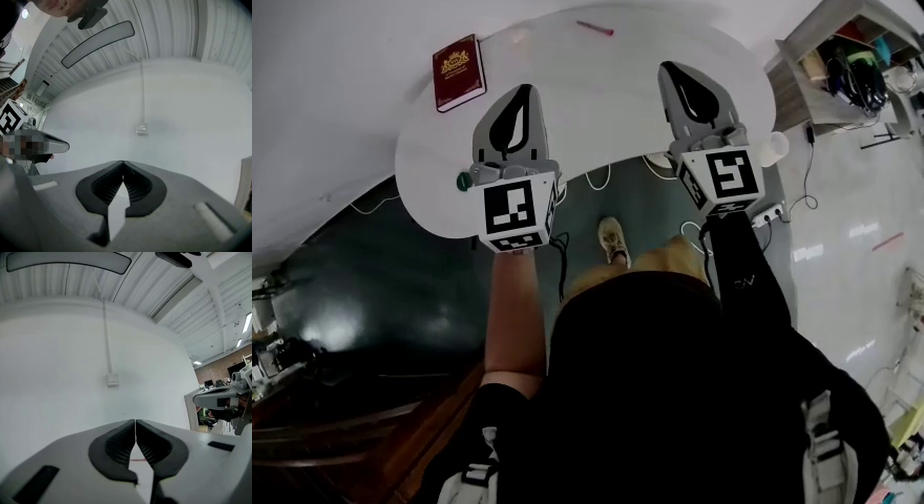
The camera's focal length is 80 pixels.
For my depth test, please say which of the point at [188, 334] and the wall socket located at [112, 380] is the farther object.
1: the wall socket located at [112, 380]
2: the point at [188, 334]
2: the point at [188, 334]
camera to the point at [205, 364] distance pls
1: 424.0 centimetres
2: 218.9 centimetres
1: 424.0 centimetres
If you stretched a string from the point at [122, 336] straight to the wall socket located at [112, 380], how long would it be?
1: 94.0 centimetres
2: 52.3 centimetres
2: 52.3 centimetres
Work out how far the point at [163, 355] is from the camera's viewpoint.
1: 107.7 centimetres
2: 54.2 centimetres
1: 107.7 centimetres
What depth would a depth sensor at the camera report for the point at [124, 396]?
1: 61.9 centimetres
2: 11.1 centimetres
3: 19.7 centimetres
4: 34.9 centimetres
1: 61.9 centimetres
